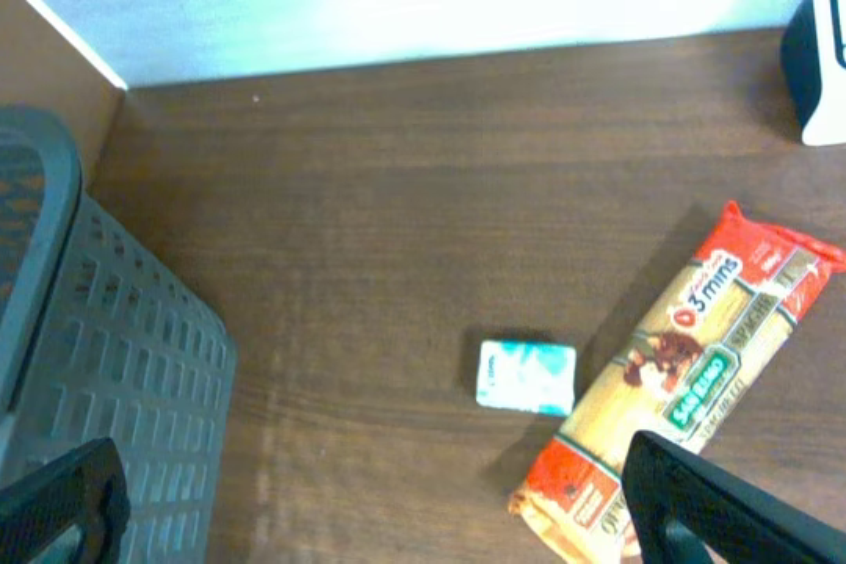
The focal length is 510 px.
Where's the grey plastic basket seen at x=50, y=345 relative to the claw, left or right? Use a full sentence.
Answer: With respect to the fingers, the grey plastic basket seen at x=50, y=345 is located on the left.
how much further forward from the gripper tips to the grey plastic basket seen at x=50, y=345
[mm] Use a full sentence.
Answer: The fingertips would come level with the grey plastic basket seen at x=50, y=345 after a forward move of 140 millimeters.
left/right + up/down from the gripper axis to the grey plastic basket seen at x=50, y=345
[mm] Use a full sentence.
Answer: The sideways and vertical offset from the gripper's axis to the grey plastic basket seen at x=50, y=345 is 162 millimeters left and 65 millimeters down.
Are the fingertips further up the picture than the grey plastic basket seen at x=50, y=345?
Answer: No.
